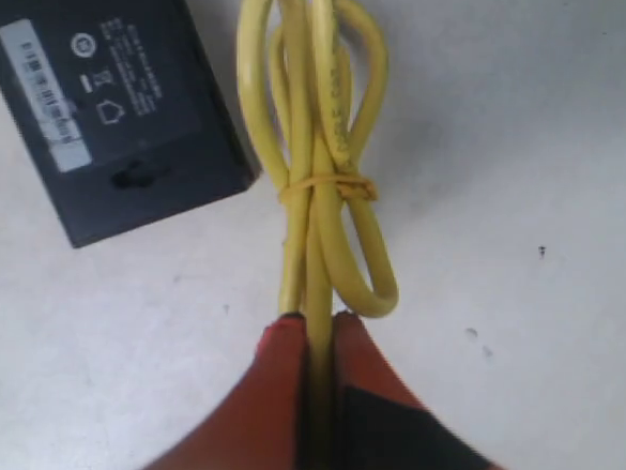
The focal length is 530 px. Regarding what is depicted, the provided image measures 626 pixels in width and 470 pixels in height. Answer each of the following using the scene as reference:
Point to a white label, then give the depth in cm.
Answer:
(44, 95), 13.9 cm

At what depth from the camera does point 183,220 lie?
0.556 feet

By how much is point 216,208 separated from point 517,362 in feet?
0.371

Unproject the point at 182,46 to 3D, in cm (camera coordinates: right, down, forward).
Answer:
(-3.4, -4.9, 13.7)

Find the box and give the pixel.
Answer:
[134,117]

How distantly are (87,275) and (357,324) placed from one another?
0.339 feet

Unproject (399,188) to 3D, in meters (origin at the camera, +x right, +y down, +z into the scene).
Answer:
(0.028, -0.015, 0.169)

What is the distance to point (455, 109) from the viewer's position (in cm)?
16.4

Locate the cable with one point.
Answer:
[326,106]

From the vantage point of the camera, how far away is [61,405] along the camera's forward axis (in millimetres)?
181

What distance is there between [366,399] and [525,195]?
114 mm

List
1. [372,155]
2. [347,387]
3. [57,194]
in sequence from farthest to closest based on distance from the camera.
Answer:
[372,155] > [57,194] > [347,387]

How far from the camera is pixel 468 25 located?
0.524 feet

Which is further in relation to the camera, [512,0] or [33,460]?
[33,460]

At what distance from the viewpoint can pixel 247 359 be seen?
0.179 meters

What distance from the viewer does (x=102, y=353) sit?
0.583ft

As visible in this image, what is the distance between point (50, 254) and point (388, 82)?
120 mm

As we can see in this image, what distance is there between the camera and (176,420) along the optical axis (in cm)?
18.3

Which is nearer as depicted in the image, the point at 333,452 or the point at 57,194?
the point at 333,452

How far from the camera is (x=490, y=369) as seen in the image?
0.595ft

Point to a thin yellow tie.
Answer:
(327, 186)
